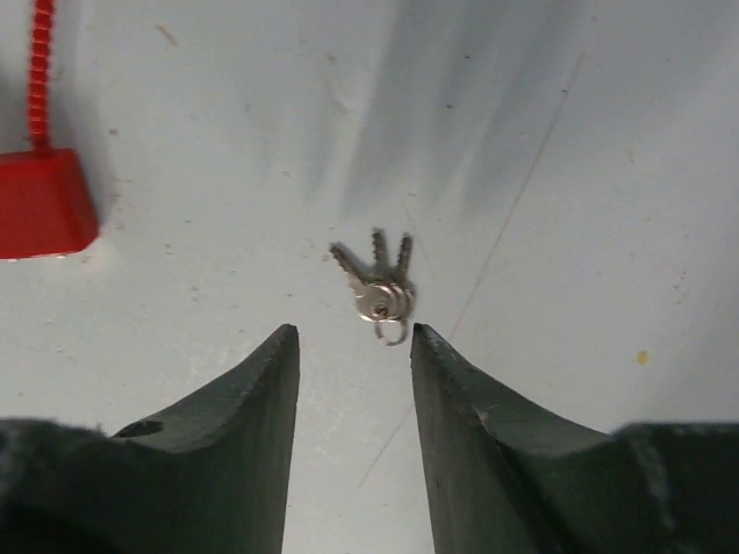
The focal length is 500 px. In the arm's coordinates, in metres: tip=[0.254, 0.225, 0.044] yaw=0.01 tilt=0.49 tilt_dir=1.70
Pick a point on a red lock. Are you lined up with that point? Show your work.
Red lock: at (22, 188)
Spot straight below the gripper: (361, 288)
Gap right in the image ≈ -0.102 m
Gap up in the image ≈ 0.040 m
Image right, in the arm's axes = (cos(yaw), sin(yaw)) = (cos(0.01), sin(0.01)) = (1.000, 0.010)
Image up, in the arm's axes = (-sin(yaw), cos(yaw)) = (-0.010, 1.000)
Move = gap right × image right + gap up × image up = -0.102 × (1.000, 0.010) + 0.040 × (-0.010, 1.000) = (-0.102, 0.039) m
Goal = tip + move = (0.254, 0.225) + (-0.102, 0.039) = (0.152, 0.264) m
Distance to move = √((-0.102)² + 0.039²) = 0.109 m
Lined up (within 0.02 m)? 0.109 ≥ 0.02, so no
